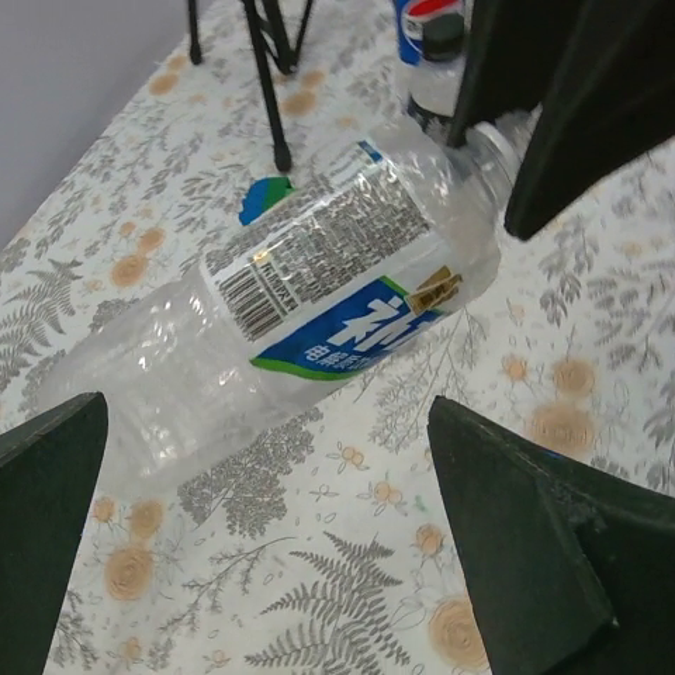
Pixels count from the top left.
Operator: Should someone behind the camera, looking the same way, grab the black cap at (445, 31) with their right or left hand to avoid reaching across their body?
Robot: right
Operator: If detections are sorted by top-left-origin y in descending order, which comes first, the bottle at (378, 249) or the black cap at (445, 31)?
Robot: the bottle
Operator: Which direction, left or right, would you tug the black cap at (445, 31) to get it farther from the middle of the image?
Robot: right
